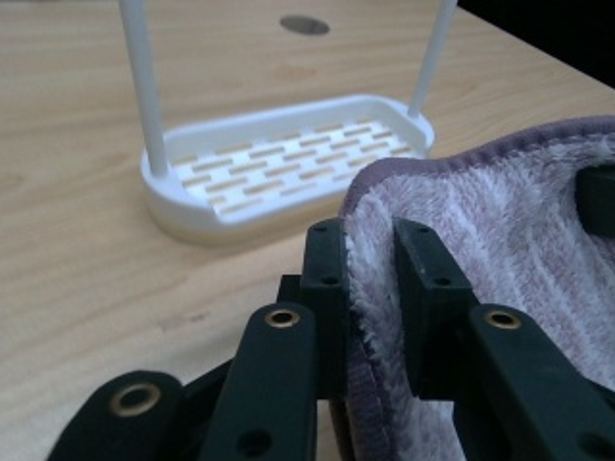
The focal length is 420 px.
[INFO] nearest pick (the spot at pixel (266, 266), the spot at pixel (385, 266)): the spot at pixel (385, 266)
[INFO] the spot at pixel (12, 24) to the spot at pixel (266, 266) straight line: 30 cm
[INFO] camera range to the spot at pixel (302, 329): 7 cm
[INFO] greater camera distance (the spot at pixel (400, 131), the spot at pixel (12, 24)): the spot at pixel (12, 24)
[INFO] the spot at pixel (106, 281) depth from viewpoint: 18 cm
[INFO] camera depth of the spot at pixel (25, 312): 16 cm
